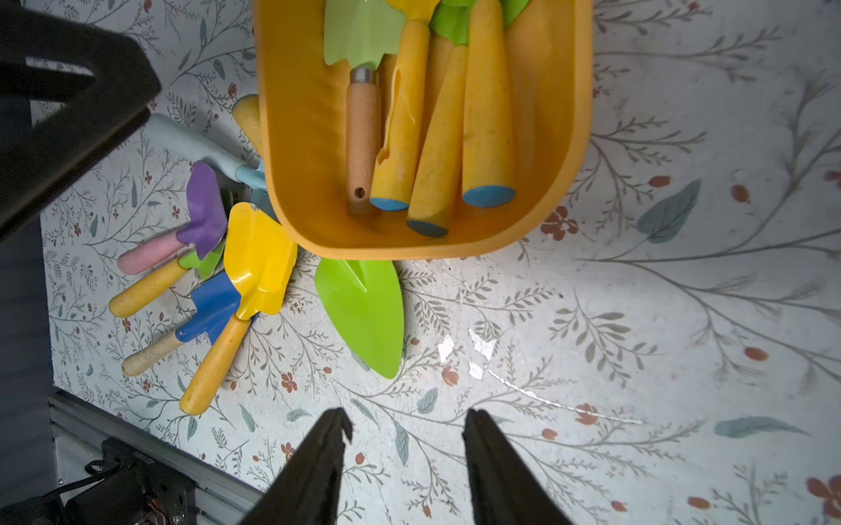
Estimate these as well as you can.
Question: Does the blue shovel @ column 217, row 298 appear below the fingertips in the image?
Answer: No.

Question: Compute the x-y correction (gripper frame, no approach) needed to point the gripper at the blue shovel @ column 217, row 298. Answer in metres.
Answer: It's 0.19m left and 0.08m down.

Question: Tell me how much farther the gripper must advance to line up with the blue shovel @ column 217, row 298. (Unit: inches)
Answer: Around 7in to go.

